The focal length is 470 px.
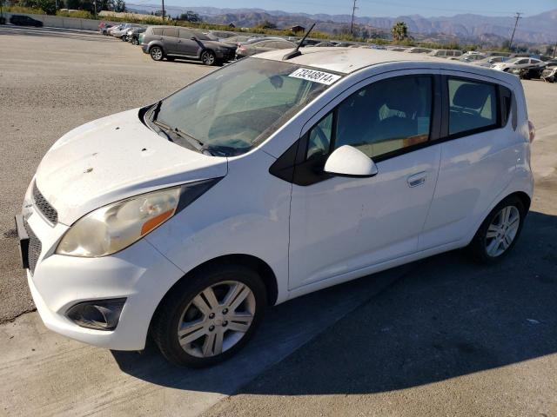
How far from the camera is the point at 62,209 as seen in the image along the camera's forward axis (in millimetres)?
2418

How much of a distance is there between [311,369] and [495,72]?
2.83 metres

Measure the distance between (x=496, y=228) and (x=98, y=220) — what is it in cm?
331

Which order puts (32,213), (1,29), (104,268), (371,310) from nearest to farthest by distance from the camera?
(104,268)
(32,213)
(371,310)
(1,29)

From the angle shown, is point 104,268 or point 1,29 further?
point 1,29

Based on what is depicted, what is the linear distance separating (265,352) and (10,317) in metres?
1.65

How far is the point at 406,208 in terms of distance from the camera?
3.23m

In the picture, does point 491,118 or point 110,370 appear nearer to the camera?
point 110,370

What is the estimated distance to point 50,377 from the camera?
261cm

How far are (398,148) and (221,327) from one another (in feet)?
5.29

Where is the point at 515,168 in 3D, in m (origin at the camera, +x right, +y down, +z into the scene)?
(1.96, -0.33, 3.90)

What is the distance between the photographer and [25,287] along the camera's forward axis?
3.34 meters

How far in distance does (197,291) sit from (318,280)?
0.87 meters

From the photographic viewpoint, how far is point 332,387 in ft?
8.84

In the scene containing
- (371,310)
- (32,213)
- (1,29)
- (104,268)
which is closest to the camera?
(104,268)

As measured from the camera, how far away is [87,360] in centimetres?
275

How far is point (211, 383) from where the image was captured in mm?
2662

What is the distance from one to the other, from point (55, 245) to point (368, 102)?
79.5 inches

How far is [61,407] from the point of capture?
2416mm

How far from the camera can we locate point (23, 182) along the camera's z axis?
511 cm

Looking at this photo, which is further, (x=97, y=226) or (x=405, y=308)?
(x=405, y=308)

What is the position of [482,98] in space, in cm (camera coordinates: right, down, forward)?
(161, -87, 374)

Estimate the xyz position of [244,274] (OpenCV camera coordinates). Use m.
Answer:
(-0.19, 0.36, 2.62)
